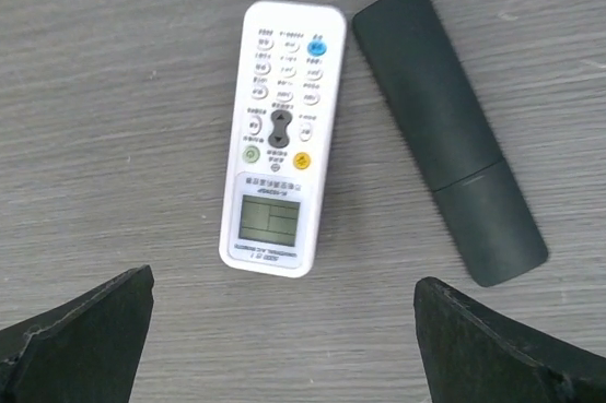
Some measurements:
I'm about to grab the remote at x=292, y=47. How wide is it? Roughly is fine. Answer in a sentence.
The breadth of the remote at x=292, y=47 is about 49 millimeters.
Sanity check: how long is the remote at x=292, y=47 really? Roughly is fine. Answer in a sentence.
The overall length of the remote at x=292, y=47 works out to 131 millimeters.
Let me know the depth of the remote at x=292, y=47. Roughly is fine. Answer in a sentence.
The remote at x=292, y=47 has a depth from the camera of 222 millimeters.
